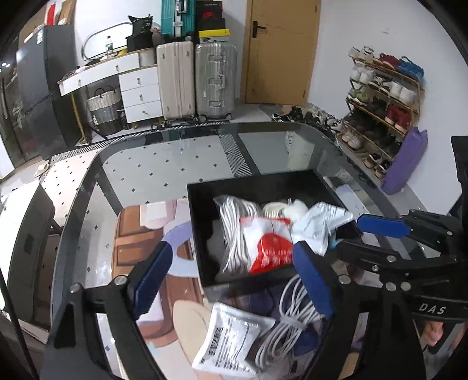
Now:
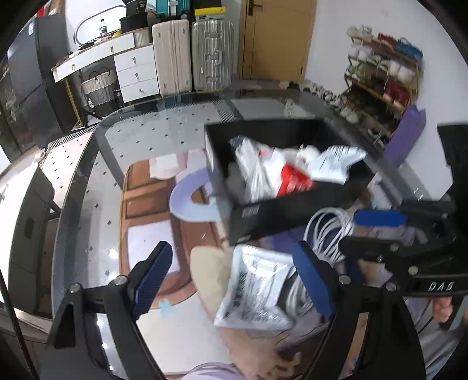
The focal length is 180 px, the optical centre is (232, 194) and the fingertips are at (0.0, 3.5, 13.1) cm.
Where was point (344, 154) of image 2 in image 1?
[331, 215]
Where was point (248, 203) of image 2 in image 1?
[221, 277]
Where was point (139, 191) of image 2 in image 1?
[129, 239]
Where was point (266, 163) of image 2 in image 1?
[245, 231]
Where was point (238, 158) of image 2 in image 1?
[222, 217]
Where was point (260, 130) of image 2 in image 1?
[248, 186]
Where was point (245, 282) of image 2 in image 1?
[220, 336]
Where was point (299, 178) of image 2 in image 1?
[276, 250]
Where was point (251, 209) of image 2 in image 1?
[221, 286]
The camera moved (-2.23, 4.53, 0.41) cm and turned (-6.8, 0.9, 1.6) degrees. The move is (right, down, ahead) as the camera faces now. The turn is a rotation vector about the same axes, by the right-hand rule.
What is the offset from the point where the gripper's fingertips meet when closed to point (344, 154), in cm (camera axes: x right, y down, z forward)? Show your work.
In image 1: (331, 215)
Lens distortion: too large to triangulate
Estimated depth ≈ 17.0 cm
Right of the camera ≈ 12.6 cm
Down from the camera ≈ -4.5 cm
From the fingertips = (right, down, depth) - fingertips = (12.6, -4.5, 17.0) - (0.0, 3.5, 13.1) = (12.6, -8.0, 3.9) cm
Between the fingers? no
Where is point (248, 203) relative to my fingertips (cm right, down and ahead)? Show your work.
In image 1: (221, 277)
Lens distortion: too large to triangulate
Estimated depth ≈ 12.4 cm
Right of the camera = (x - centre x) × depth / focal length = (248 - 232) × 12.4 / 180 = 1.1 cm
Down from the camera = (y - centre y) × depth / focal length = (203 - 194) × 12.4 / 180 = 0.6 cm
From the fingertips = (right, down, depth) - fingertips = (1.1, 0.6, 12.4) - (0.0, 3.5, 13.1) = (1.1, -2.9, -0.7) cm
Between the fingers? no
